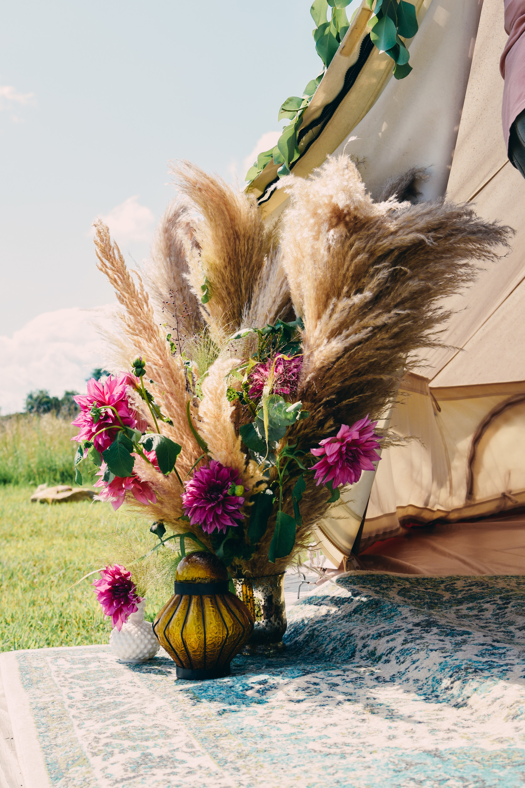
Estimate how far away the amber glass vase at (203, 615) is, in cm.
137.0
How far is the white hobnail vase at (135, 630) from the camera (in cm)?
161.0
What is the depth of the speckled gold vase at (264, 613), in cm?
158.9
